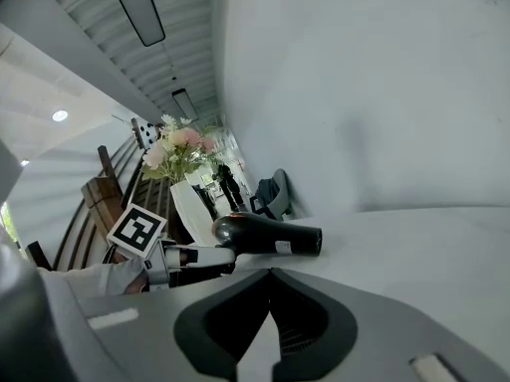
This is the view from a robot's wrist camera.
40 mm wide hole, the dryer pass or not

nope

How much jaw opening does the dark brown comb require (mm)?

No dark brown comb in view, so I can't say.

